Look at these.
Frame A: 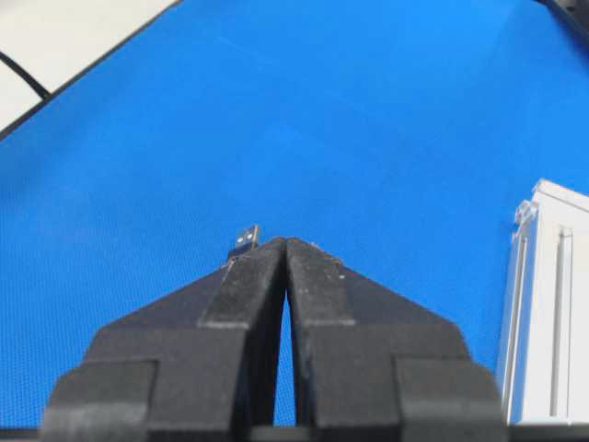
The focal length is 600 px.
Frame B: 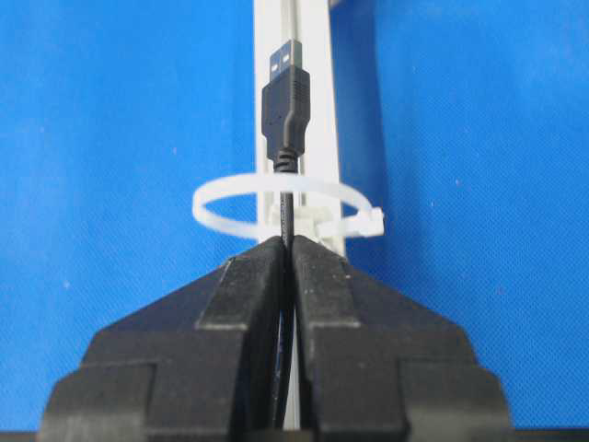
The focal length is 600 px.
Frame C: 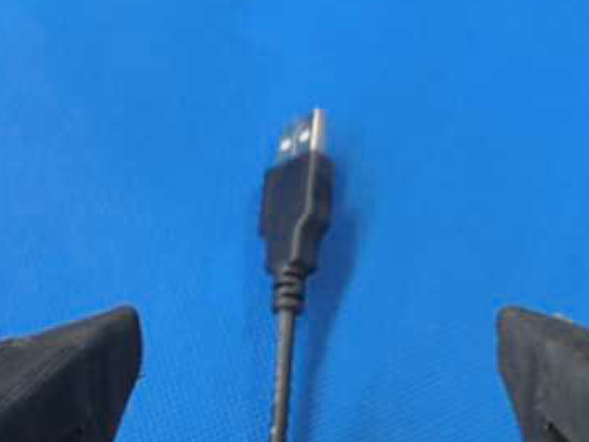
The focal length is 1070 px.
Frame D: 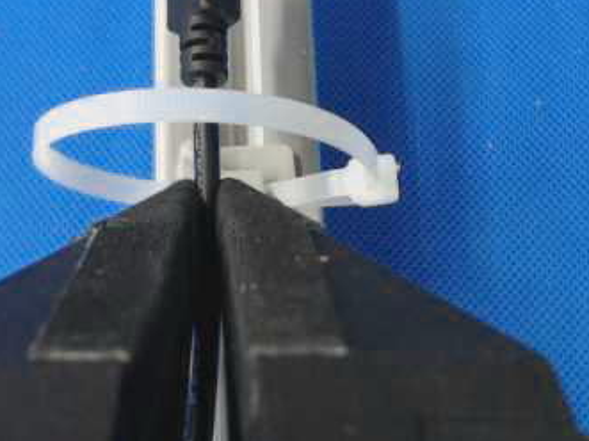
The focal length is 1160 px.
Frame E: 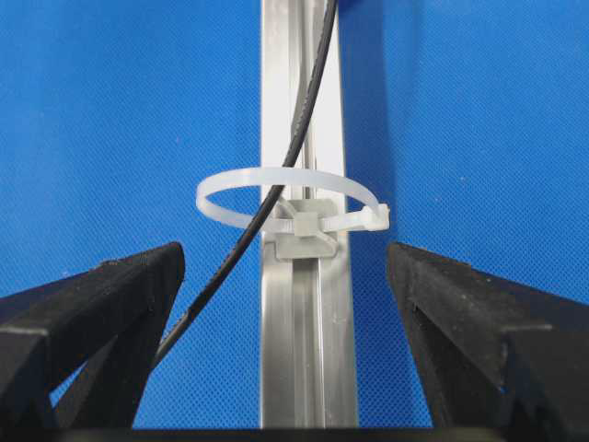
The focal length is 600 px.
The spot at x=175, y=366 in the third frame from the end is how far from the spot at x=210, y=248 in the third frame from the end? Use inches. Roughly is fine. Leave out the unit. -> 1
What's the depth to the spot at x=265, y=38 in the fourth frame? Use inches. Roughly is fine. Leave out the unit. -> 9
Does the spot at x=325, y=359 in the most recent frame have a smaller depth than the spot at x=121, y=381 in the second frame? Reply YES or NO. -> NO
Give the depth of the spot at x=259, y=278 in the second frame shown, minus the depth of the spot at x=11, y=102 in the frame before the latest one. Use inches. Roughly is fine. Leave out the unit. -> -5
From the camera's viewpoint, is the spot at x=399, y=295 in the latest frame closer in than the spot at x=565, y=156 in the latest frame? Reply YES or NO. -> YES
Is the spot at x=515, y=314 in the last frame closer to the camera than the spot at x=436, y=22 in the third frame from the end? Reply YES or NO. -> YES
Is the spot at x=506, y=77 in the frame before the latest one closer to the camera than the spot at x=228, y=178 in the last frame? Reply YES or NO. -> NO
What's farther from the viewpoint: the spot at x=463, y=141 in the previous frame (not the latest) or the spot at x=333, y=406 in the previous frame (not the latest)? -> spot at x=463, y=141 in the previous frame (not the latest)
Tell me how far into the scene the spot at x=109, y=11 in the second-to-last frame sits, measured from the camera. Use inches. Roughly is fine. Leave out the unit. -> 10
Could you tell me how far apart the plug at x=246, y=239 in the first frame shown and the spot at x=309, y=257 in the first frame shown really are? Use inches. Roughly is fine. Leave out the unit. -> 6
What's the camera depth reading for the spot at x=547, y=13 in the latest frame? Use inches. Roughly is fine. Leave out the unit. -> 10
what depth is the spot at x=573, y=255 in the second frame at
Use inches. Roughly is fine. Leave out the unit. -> 9
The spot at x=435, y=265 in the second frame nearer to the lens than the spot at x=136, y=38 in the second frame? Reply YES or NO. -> YES
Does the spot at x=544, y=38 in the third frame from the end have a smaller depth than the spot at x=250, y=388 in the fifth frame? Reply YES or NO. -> NO
